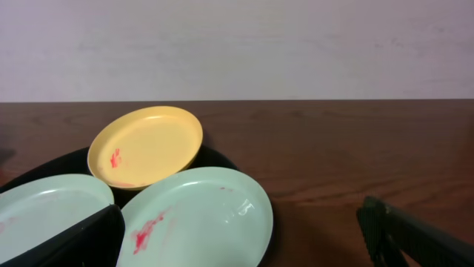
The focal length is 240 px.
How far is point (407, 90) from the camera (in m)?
0.578
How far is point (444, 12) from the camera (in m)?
0.488
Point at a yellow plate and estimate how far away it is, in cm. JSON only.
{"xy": [145, 147], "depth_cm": 40.4}
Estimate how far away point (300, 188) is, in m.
0.346
